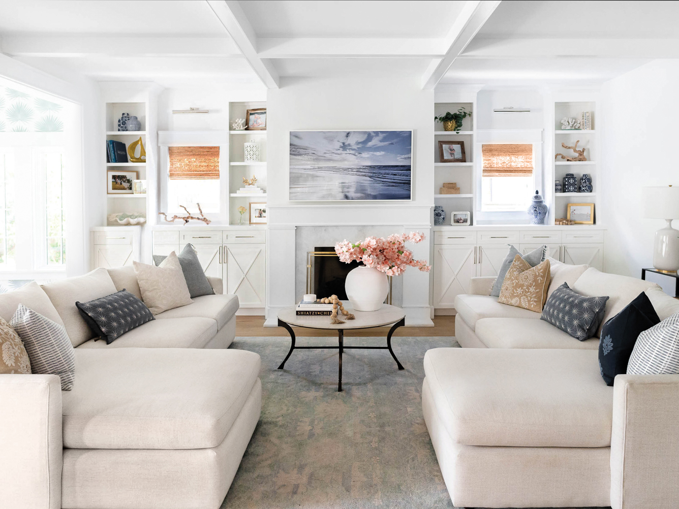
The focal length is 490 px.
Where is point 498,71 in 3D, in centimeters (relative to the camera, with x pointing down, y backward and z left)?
(-183, -482, -159)

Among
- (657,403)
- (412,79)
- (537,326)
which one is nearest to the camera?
(657,403)

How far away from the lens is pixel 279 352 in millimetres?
4015

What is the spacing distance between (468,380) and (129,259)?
438cm

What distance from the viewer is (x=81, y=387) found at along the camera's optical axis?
2.06 metres

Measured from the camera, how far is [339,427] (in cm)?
261

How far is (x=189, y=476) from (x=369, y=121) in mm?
4091

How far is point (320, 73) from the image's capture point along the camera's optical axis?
16.3ft

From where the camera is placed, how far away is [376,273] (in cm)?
351

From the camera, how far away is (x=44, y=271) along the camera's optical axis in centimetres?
558

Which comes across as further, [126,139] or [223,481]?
[126,139]

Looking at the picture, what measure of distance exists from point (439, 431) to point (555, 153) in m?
4.38

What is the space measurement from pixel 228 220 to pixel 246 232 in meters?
0.39

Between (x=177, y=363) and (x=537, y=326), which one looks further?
(x=537, y=326)

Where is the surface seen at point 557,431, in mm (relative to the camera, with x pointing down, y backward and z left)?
(663, -1805, -816)

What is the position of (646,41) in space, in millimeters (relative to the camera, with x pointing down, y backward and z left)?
(-1719, -3872, -2479)

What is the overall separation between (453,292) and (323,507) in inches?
149

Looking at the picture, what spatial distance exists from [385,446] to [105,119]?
4.83 metres

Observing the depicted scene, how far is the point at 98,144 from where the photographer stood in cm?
540

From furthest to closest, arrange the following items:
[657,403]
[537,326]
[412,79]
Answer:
[412,79] → [537,326] → [657,403]

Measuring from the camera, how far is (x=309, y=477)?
2.12m

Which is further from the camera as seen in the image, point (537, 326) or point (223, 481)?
point (537, 326)

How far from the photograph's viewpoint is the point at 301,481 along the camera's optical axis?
209 cm
